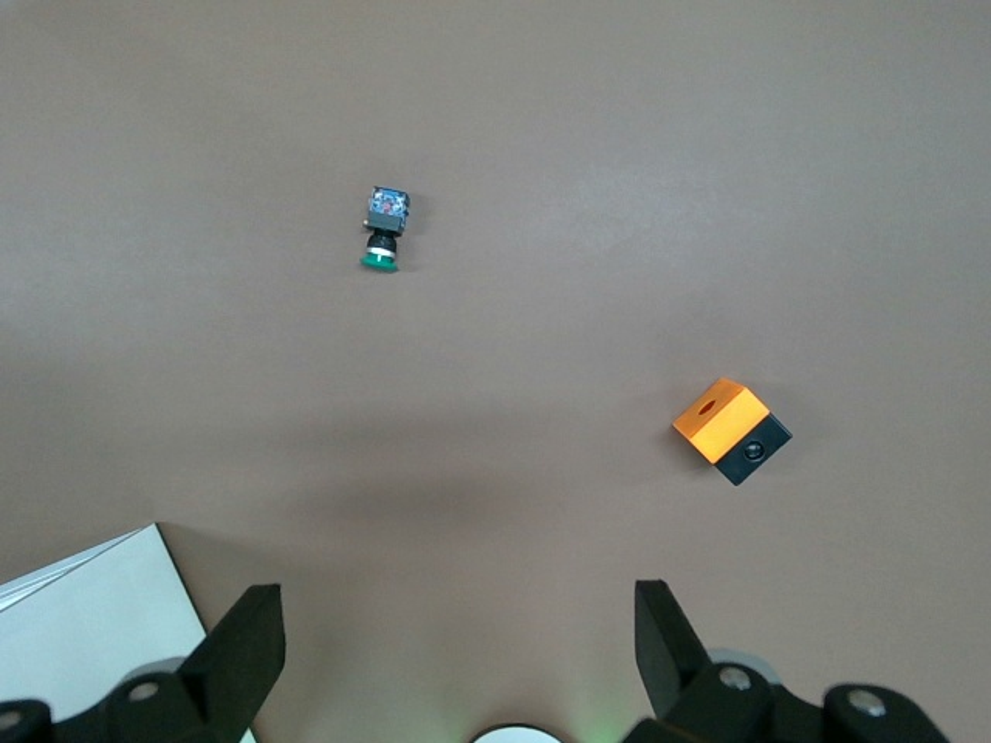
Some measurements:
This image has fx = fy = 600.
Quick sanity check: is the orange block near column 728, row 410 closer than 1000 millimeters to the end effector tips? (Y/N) Y
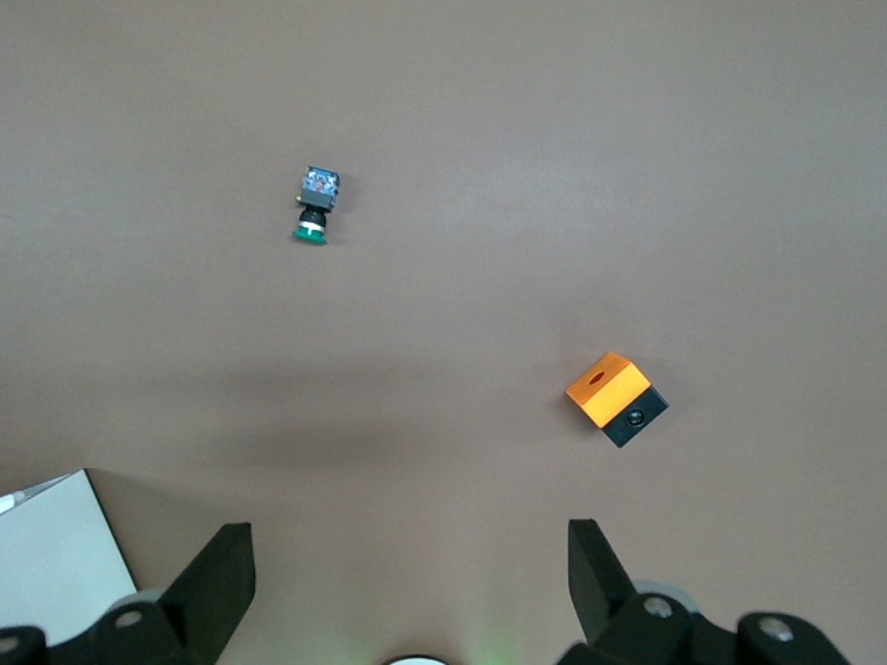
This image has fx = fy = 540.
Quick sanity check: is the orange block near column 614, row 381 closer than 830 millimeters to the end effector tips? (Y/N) Y
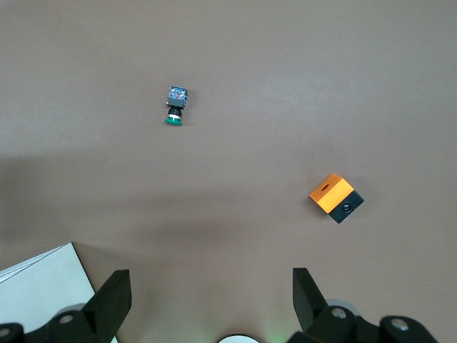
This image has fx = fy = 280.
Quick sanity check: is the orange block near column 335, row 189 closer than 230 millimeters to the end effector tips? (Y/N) N
